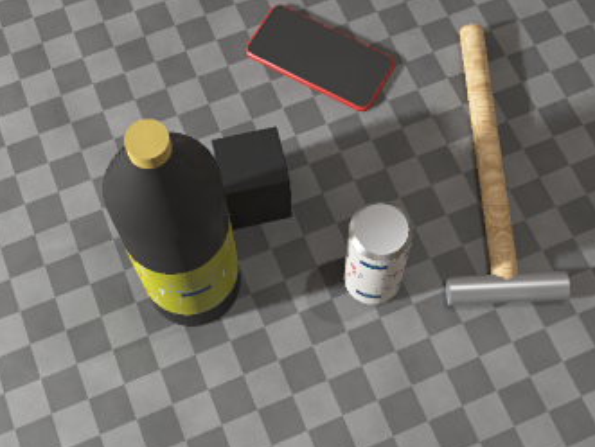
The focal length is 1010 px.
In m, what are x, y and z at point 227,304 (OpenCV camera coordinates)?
(-0.064, 0.074, 0.937)

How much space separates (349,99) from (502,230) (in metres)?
0.205

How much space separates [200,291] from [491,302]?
27.4 cm

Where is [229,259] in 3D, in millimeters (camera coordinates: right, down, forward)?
(-57, 30, 858)

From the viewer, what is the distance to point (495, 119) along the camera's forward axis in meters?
1.000

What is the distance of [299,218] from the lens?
986mm

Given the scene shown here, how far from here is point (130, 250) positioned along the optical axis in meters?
0.786

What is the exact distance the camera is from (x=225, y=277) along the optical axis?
2.872ft

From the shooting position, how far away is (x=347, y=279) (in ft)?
3.053

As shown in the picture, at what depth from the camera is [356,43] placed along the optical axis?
1.046 meters

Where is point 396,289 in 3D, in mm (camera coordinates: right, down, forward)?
(92, 61, 941)

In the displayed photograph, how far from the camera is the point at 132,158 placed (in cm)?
67.8

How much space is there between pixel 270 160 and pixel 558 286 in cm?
28.8

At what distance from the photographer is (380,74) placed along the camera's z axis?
1.033 m

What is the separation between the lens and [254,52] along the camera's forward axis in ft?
3.424

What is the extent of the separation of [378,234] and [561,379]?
0.236 m
